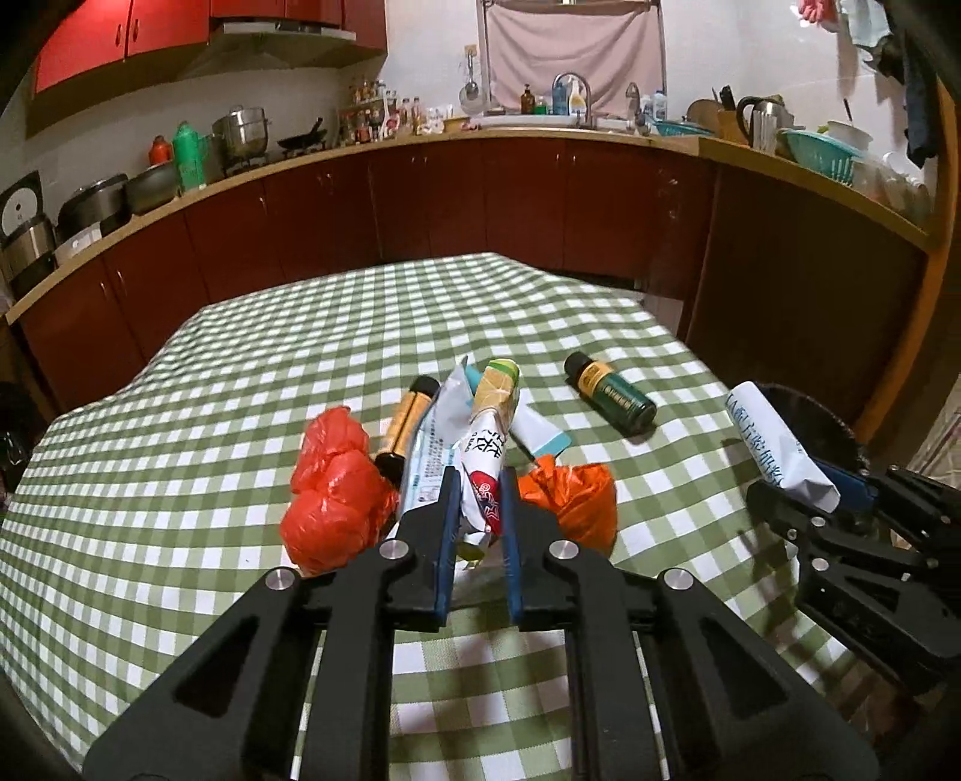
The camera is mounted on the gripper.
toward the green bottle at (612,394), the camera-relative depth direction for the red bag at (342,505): farther
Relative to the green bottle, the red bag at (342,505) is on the left in the image.
